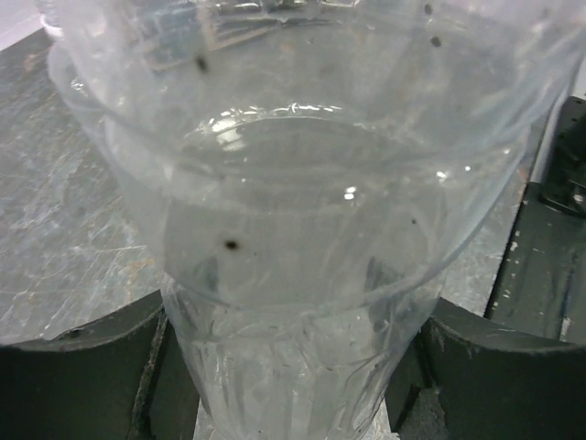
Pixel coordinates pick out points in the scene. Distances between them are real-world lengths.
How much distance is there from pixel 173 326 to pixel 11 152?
0.45 meters

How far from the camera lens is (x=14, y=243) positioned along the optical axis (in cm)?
35.3

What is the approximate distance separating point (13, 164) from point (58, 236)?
12.1 cm

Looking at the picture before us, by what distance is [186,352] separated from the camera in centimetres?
10.4

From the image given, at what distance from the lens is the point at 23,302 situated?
0.32m

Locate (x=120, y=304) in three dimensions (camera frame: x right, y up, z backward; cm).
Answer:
(-16.3, -7.6, -32.7)

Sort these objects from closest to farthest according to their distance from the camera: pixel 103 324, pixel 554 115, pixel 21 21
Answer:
pixel 103 324 → pixel 554 115 → pixel 21 21

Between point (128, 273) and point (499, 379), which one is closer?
point (499, 379)

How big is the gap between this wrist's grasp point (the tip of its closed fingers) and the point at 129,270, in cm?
25.3

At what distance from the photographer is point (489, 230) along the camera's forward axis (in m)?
0.38

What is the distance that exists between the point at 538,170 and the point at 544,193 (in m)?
0.04

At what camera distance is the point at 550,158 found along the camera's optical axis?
433mm

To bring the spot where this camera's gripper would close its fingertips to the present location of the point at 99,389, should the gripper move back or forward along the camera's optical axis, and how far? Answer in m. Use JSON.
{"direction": "back", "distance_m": 0.089}

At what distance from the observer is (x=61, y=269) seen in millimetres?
341

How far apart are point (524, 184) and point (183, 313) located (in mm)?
440

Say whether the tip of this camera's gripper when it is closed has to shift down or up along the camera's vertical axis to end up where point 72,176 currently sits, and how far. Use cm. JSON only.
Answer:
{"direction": "up", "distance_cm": 6.9}

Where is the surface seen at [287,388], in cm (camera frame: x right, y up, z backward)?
(-0.2, -3.1, -6.7)

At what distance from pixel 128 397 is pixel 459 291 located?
33.8cm

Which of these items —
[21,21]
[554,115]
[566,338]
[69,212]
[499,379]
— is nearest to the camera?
[499,379]

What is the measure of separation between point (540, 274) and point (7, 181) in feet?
1.88

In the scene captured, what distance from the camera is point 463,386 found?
6.6cm

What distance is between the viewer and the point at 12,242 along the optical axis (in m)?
0.35

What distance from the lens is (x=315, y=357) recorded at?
67 millimetres

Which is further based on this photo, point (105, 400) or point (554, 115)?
point (554, 115)

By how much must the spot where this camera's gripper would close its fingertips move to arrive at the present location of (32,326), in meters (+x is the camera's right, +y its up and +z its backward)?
(-0.233, -0.074, -0.164)

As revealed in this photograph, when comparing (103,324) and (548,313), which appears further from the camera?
(548,313)

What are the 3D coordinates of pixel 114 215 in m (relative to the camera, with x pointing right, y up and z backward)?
(-0.192, 0.006, -0.374)
